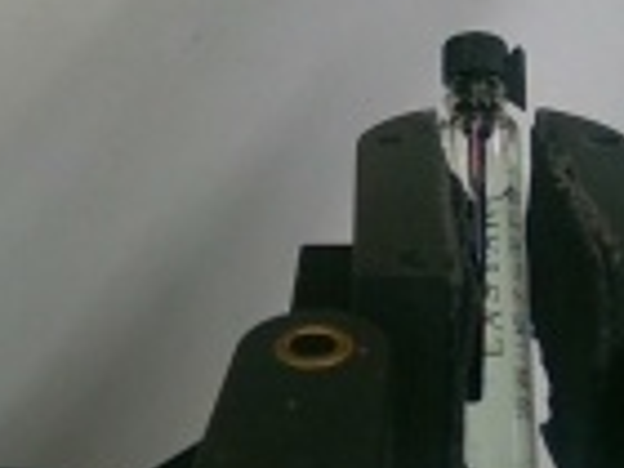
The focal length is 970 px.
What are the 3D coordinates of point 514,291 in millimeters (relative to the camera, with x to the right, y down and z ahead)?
(19, 5, 88)

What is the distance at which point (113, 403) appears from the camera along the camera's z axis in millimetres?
191

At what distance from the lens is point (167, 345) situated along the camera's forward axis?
0.195 m

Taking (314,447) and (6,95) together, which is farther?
(6,95)

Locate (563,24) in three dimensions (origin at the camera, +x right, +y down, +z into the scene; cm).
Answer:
(6.2, -5.2, 23.0)

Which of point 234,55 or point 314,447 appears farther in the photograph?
point 234,55

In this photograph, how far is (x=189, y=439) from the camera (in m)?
0.189

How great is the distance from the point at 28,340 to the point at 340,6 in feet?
0.336

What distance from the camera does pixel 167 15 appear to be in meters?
0.225

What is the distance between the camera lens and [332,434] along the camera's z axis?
0.062 metres

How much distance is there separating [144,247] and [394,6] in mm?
83

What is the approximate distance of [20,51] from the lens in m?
0.220

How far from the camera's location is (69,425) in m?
0.189

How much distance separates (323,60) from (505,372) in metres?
0.148

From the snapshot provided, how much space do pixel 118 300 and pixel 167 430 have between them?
28mm

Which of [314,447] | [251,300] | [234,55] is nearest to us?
[314,447]

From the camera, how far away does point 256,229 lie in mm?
206
